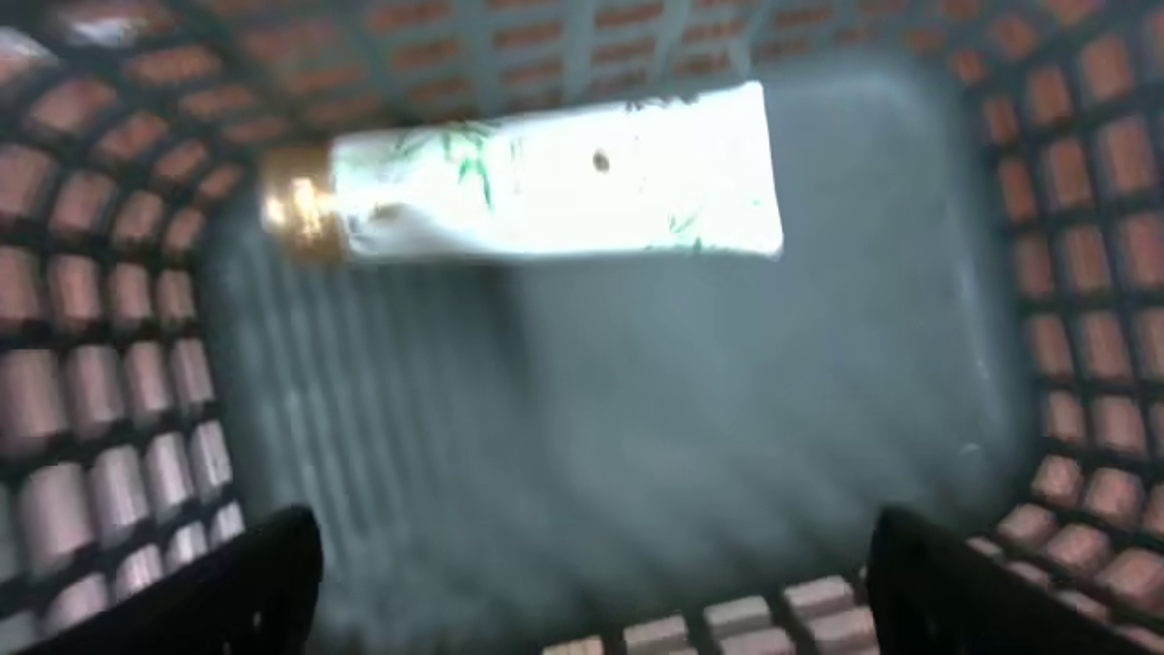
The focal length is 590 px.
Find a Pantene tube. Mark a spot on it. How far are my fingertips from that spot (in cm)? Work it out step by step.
Where the fingertips would meet: at (579, 539), depth ≈ 9.5 cm
Pantene tube: at (628, 175), depth ≈ 24.1 cm
Ahead = object depth − fingertip depth = 24.1 − 9.5 = 14.6 cm
Right of the fingertips ≈ 1.9 cm
Down from the fingertips ≈ -9.7 cm
Distance = √(ahead² + right² + down²) = √(14.6² + 1.9² + (-9.7)²) = 17.6 cm
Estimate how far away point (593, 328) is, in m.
0.273
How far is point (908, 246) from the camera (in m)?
0.279
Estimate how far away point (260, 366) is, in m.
0.265
